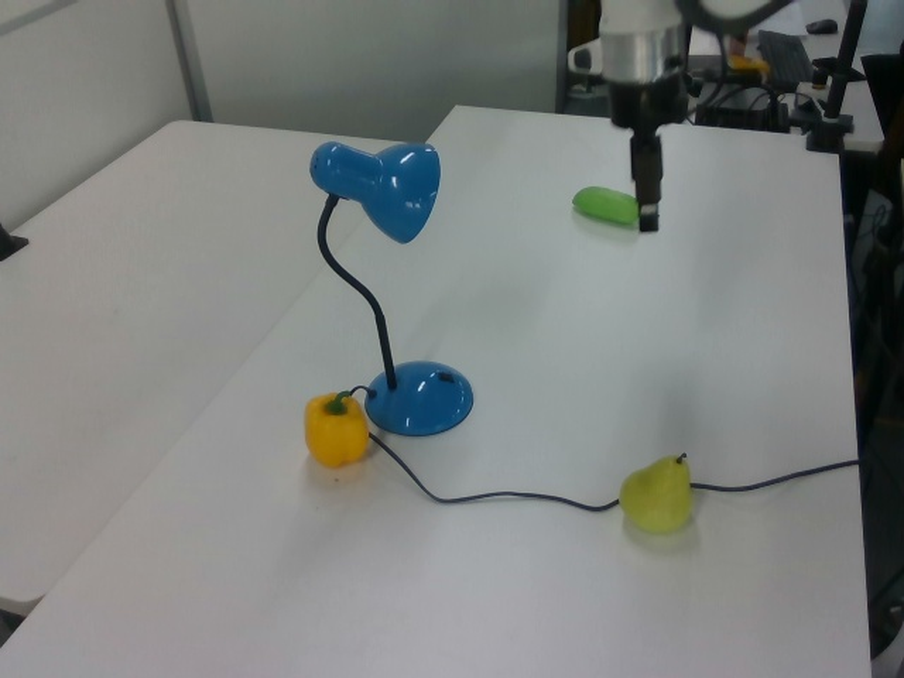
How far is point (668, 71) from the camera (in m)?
0.892
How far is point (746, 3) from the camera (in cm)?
75.7
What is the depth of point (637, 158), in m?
0.909
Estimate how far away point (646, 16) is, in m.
0.864
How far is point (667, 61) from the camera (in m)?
0.886
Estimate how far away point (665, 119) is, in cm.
92.1
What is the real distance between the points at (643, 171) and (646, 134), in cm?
4.1
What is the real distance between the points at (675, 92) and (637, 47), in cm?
7.4
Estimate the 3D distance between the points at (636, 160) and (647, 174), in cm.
1.9
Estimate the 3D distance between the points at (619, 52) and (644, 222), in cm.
18.3
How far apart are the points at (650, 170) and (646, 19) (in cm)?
15.2
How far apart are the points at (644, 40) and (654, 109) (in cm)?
7.4
